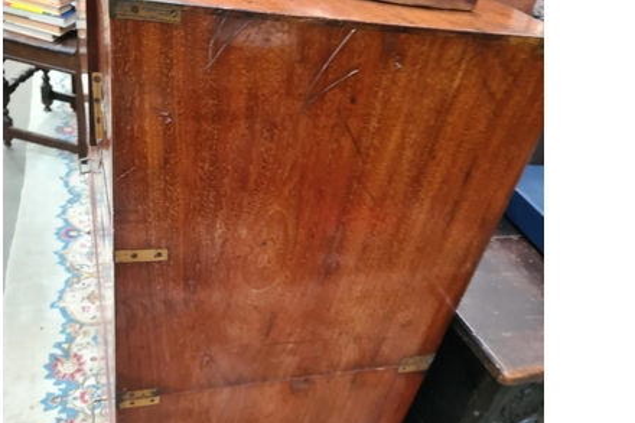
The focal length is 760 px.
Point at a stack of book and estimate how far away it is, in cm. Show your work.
Position in the image: (39, 7)
Opposite edges: (3, 7), (74, 6)
Span in the image = sqrt((74 - 3)**2 + (7 - 6)**2) = 71 px
Real span ~ 21.5 cm
Depth = focal length * real span / span in the image = 760 * 21.5 / 71 = 230.1 cm
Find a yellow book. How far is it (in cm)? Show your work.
Position in the image: (32, 7)
Opposite edges: (5, 2), (65, 10)
Span in the image = sqrt((65 - 5)**2 + (10 - 2)**2) = 61 px
Real span ~ 18.5 cm
Depth = focal length * real span / span in the image = 760 * 18.5 / 61 = 230.5 cm
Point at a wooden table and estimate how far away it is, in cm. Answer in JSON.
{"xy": [476, 410], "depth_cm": 130.4}
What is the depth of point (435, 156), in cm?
104.1
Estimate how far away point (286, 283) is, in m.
1.107
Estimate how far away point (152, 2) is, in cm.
86.8
